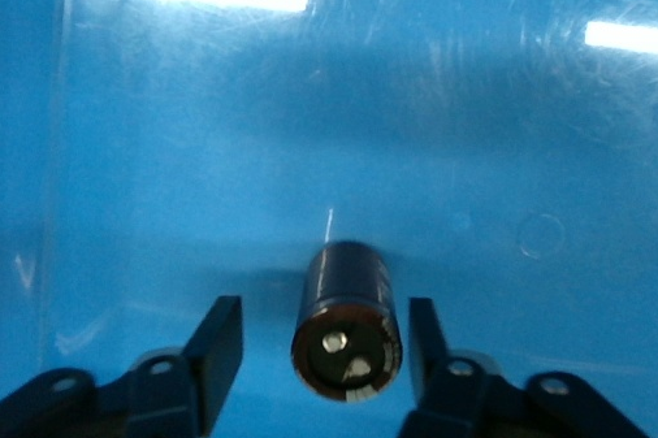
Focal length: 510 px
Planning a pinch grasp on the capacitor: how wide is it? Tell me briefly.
A gripper closing on the capacitor needs an opening of about 0.03 meters.
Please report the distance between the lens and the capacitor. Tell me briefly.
The distance between the lens and the capacitor is 0.13 meters.
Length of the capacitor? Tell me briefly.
The actual length of the capacitor is close to 0.05 meters.
